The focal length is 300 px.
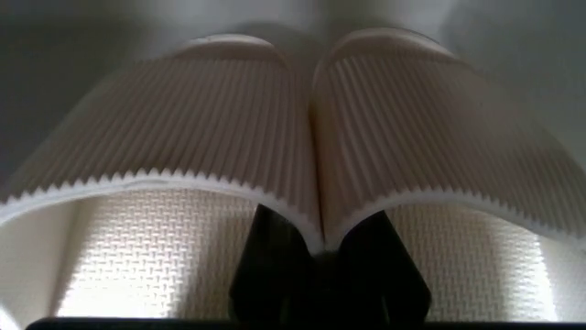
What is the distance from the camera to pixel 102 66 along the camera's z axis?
263 mm

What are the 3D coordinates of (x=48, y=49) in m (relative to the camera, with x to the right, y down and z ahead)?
(-0.205, -0.096, 0.251)

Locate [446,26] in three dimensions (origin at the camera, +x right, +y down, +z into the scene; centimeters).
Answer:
(12.4, -10.9, 23.5)

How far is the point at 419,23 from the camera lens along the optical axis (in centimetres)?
24.1

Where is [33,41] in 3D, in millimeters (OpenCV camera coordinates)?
(-214, -101, 246)

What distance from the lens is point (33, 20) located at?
0.24 m

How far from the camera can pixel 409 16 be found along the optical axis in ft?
0.79

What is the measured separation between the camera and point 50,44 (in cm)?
24.9

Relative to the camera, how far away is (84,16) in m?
0.23

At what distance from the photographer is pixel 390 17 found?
23.8 centimetres

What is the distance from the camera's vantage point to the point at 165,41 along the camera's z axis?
254 millimetres

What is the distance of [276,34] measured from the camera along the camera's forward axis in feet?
0.82
